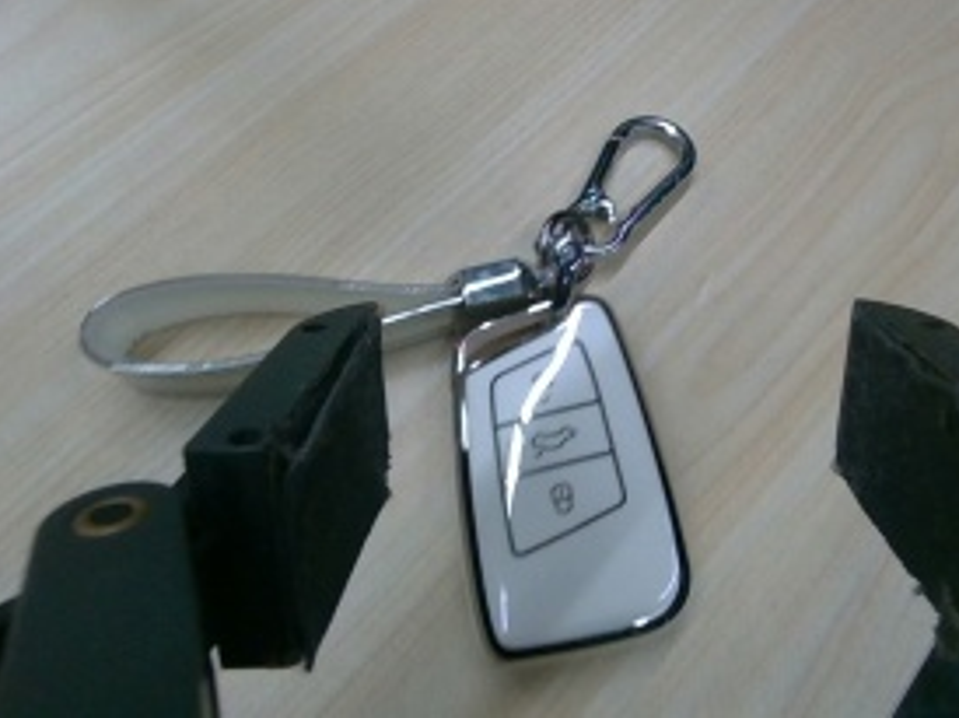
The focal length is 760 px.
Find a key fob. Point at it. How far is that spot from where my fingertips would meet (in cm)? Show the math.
Where the fingertips would meet: at (621, 348), depth ≈ 11.4 cm
Key fob: at (568, 509), depth ≈ 13.7 cm
Ahead = object depth - fingertip depth = 13.7 - 11.4 = 2.3 cm
Right of the fingertips ≈ -0.7 cm
Down from the fingertips ≈ 3.1 cm
Distance = √(ahead² + right² + down²) = √(2.3² + (-0.7)² + 3.1²) = 3.9 cm
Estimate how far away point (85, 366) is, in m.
0.159
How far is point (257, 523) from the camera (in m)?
0.067
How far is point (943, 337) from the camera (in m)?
0.087
